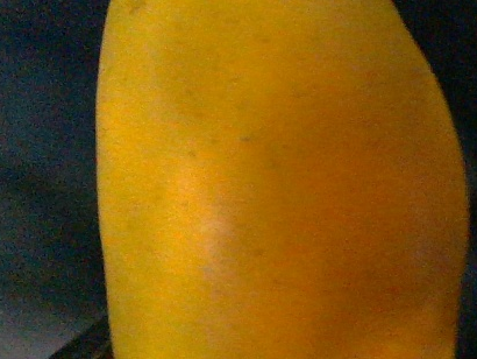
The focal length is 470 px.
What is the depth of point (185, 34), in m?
0.061
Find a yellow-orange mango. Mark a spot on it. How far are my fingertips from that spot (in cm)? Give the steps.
Where the fingertips would meet: at (333, 303), depth: about 10.0 cm
Yellow-orange mango: at (279, 217), depth: about 5.9 cm
Forward = object depth - fingertip depth = 5.9 - 10.0 = -4.1 cm
Right of the fingertips: about -1.0 cm
Down from the fingertips: about -2.0 cm
Total distance = sqrt(forward^2 + right^2 + down^2) = sqrt((-4.1)^2 + (-1.0)^2 + (-2.0)^2) = 4.7 cm
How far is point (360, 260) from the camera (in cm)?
6.1
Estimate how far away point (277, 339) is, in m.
0.059
